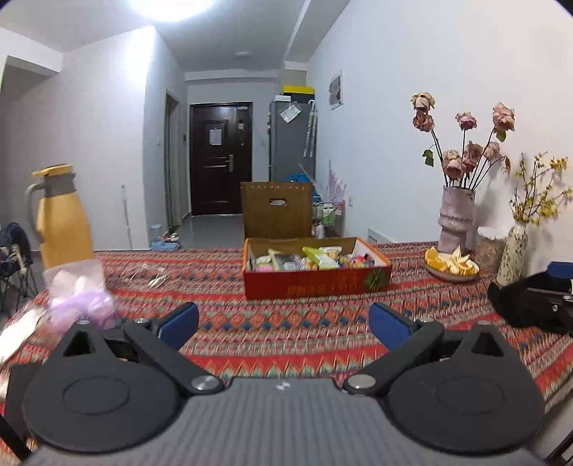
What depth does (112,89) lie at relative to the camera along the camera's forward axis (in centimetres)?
211.1

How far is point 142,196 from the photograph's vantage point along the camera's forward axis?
2.518 meters

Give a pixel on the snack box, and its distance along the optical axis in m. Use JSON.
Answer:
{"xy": [315, 283], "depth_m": 0.537}

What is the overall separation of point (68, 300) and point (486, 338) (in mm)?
534

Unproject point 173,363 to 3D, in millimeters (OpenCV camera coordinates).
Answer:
(-32, 35, 65)

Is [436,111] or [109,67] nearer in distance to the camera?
[436,111]

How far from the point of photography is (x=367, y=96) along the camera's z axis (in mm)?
1628

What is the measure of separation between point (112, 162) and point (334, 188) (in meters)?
2.335

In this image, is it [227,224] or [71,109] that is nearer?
[71,109]

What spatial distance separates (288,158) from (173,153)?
6.289 ft

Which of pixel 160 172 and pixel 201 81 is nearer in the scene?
pixel 160 172

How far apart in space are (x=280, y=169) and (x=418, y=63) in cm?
224.1

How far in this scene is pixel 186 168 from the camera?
441.2cm

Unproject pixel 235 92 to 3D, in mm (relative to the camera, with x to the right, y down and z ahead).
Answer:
(-880, -2612, 4223)

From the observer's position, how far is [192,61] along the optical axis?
11.010ft

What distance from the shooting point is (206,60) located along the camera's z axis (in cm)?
335.6

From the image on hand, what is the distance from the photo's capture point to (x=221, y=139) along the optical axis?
14.652 feet

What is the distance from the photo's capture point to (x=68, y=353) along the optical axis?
61 millimetres
